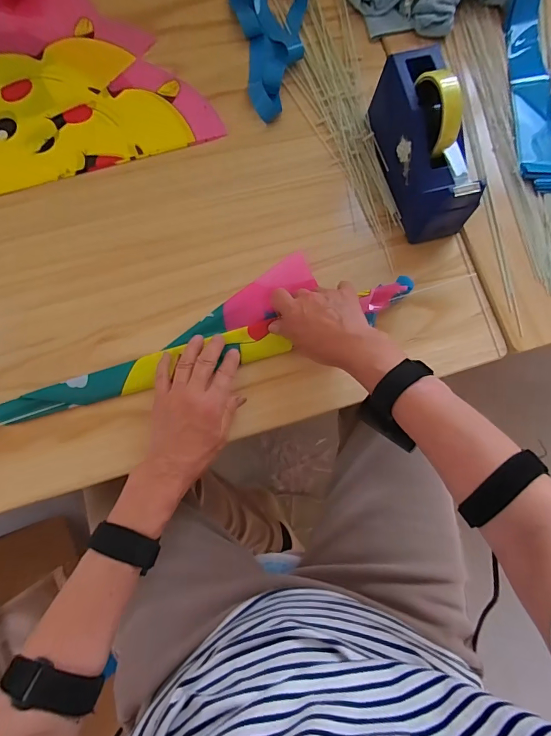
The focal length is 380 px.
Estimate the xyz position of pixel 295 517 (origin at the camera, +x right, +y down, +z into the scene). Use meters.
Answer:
(0.048, 0.363, 0.934)

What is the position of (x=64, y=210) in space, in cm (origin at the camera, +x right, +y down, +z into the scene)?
(-28.3, -21.0, 51.5)

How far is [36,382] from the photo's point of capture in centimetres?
48.0

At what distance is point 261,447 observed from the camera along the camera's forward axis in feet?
3.16

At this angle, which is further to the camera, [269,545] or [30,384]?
[269,545]

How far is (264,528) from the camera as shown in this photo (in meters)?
0.73

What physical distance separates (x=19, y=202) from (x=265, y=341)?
1.243ft

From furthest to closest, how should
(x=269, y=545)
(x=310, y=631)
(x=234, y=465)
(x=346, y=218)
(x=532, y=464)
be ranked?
(x=234, y=465)
(x=269, y=545)
(x=346, y=218)
(x=310, y=631)
(x=532, y=464)

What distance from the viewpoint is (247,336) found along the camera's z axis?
0.47 meters

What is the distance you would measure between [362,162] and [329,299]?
23.3 centimetres

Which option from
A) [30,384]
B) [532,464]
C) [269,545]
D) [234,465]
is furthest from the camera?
[234,465]

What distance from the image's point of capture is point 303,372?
0.47m

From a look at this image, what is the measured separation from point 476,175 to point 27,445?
2.206ft

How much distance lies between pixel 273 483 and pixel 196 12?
89.9 cm

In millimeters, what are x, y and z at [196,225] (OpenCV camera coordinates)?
(-107, -195, 525)

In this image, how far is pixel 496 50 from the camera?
567mm

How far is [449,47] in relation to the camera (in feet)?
1.85

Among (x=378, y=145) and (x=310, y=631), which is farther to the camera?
(x=378, y=145)

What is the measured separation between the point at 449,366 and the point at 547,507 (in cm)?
24.6

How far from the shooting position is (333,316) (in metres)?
0.40

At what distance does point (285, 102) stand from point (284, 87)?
2.3 cm

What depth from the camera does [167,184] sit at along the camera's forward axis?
523 millimetres

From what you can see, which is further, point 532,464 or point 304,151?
point 304,151
